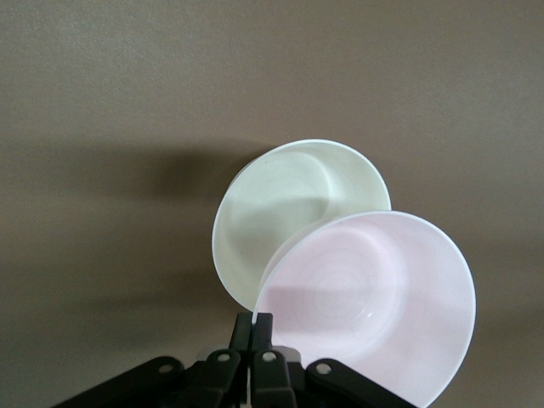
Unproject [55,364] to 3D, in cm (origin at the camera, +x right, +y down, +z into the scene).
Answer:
(-15.9, 11.4, 23.7)

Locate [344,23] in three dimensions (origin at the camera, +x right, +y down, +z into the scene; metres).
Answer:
(0.048, -0.126, 0.224)

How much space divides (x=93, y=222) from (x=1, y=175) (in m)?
0.056

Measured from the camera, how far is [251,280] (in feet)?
0.815

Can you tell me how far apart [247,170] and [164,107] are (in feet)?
0.220

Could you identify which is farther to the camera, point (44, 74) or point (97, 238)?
point (97, 238)

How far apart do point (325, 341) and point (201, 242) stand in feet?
0.359

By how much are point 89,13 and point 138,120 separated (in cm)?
6.2

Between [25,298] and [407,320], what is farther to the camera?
[25,298]

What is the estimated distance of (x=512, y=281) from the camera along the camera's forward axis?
1.168 feet

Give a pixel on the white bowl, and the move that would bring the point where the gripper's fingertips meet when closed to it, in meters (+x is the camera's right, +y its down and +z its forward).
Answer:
(280, 212), offset (0.015, -0.058, 0.082)

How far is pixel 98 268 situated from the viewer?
0.225 meters

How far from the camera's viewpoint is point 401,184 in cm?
27.7

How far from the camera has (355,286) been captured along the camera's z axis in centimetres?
20.4

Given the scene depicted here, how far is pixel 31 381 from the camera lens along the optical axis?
0.771 ft

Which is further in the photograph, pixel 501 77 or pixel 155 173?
pixel 501 77

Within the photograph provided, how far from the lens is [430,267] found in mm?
181

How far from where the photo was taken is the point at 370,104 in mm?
247
